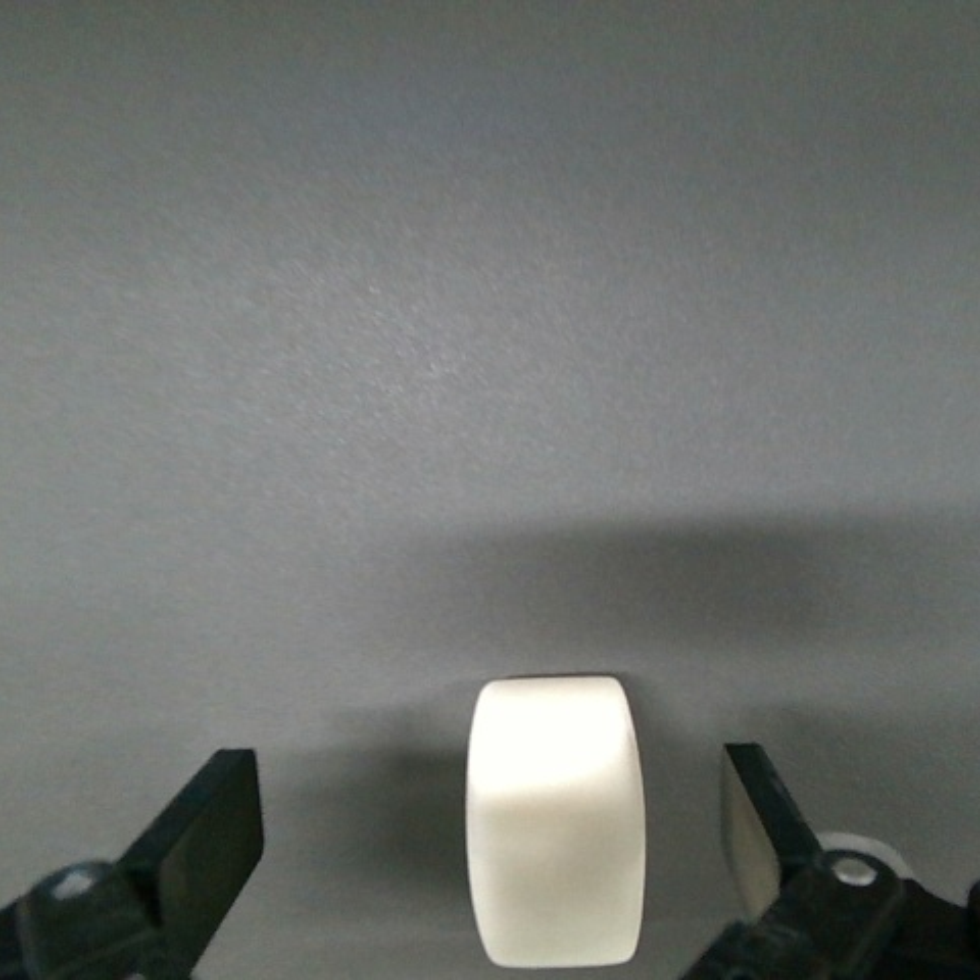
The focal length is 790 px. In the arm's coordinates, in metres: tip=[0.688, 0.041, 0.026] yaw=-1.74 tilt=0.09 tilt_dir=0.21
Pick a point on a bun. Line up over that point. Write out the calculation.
Bun: at (558, 850)
Spot straight below the gripper: (493, 797)
Error right in the image ≈ 0.013 m
Error up in the image ≈ -0.006 m
Image right, in the arm's axes = (cos(yaw), sin(yaw)) = (cos(-1.74), sin(-1.74)) = (-0.168, -0.986)
Image up, in the arm's axes = (-sin(yaw), cos(yaw)) = (0.986, -0.168)
Move = error right · image right + error up · image up = 0.013 · (-0.168, -0.986) + (-0.006) · (0.986, -0.168) = (-0.008, -0.012) m
Goal = tip + move = (0.688, 0.041) + (-0.008, -0.012) = (0.680, 0.029) m
Distance to move = √((-0.008)² + (-0.012)²) = 0.014 m
Lined up to begin with (within 0.02 m)? 0.014 < 0.02, so yes
